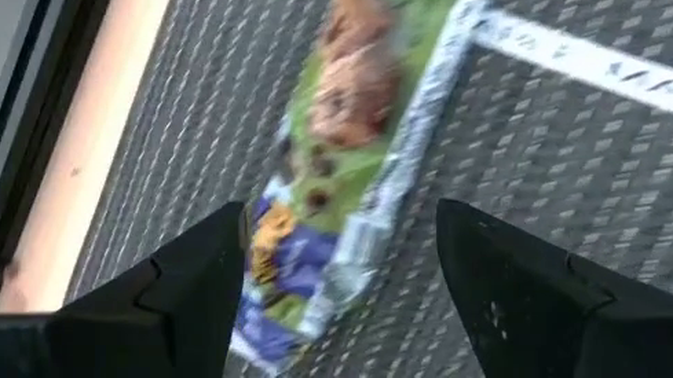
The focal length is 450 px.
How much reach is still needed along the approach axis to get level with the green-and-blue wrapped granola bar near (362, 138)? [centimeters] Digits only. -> 1.6
